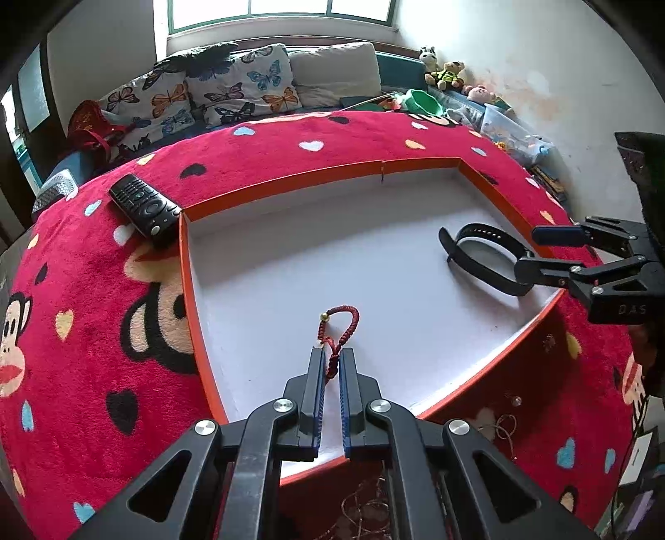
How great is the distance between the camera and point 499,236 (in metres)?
0.205

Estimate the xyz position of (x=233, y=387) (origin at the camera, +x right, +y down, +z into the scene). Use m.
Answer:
(-0.057, 0.057, 0.132)

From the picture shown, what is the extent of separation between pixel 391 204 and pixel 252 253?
5.18 inches

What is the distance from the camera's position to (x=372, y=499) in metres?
0.106

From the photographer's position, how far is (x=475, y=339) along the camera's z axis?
6.36 inches

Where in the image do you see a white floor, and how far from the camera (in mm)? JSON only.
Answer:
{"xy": [277, 298], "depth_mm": 165}

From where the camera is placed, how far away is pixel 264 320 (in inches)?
6.14

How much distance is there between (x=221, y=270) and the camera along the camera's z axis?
171 millimetres

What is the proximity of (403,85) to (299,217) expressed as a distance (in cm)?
196.7

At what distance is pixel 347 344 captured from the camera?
0.501 ft

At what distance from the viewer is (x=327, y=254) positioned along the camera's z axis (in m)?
0.187

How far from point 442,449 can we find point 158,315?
0.615 ft

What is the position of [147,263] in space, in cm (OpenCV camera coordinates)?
(-15.9, -2.2, 17.6)

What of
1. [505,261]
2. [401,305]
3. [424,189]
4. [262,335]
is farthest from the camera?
[424,189]

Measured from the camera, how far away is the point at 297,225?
0.655ft

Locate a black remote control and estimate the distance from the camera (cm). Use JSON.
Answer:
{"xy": [145, 205], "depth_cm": 18.6}

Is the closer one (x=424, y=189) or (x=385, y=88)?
(x=424, y=189)

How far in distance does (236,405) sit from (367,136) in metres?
0.352

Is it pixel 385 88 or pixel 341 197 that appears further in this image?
pixel 385 88

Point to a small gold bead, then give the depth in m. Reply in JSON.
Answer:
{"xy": [347, 327], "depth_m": 0.159}
